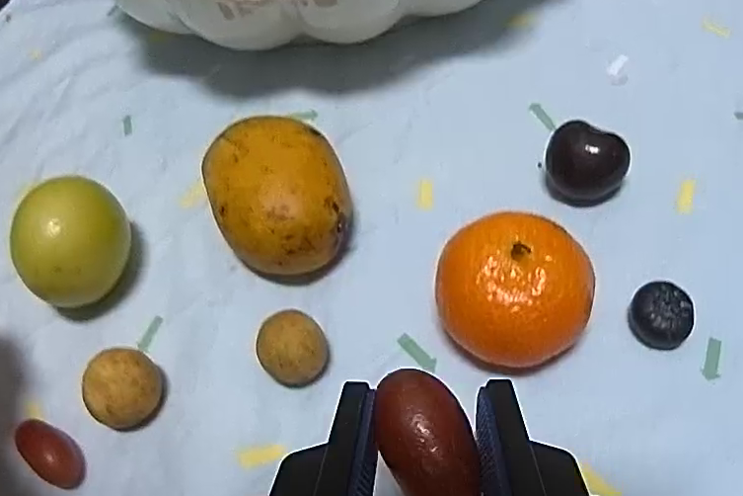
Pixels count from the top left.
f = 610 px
A rangefinder aimed at the dark cherry @ 588,162 accidentally measured the small dark red oval fruit @ 426,449 instead. Is the resulting reading for the dark cherry @ 588,162 too high or too low?
too low

For a viewer looking at a mirror reflection of this photo, which item sits on the right-hand side, the small dark red oval fruit @ 426,449 or the green apple?
the green apple

If the image were flipped left-to-right, on which side of the green apple would the dark cherry @ 588,162 be, right or left?
left

Comparing the blueberry with the green apple, is it an error to call the blueberry the larger one?
yes

Would pushing the red cherry tomato @ 51,454 away from the mango send it rightward in this image?
no

Which of the small dark red oval fruit @ 426,449 or the red cherry tomato @ 51,454 would come nearer the other if slid leftward in the camera's view?
the small dark red oval fruit

